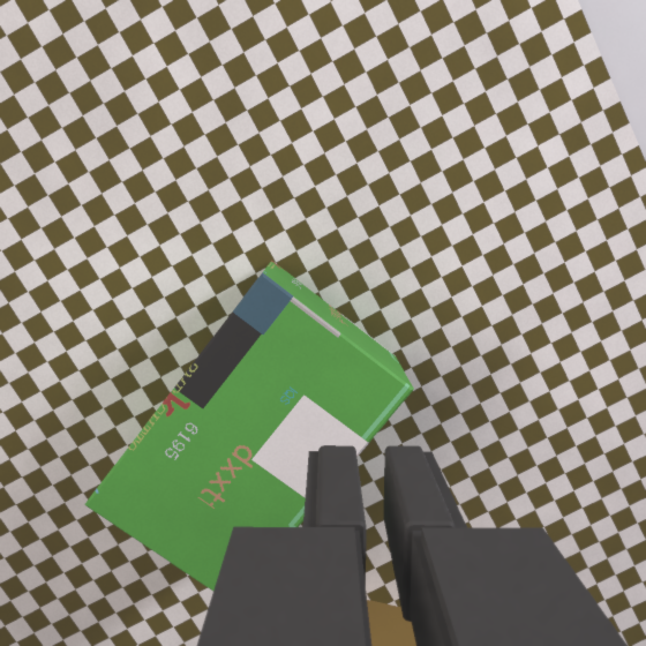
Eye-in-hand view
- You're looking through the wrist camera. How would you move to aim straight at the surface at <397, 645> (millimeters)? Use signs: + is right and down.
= (16, 94)
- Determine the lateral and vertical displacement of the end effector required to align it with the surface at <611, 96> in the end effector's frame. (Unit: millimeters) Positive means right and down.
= (89, -102)
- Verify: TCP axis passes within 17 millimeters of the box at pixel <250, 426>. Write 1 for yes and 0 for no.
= 0
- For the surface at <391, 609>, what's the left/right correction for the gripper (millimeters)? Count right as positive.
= 16
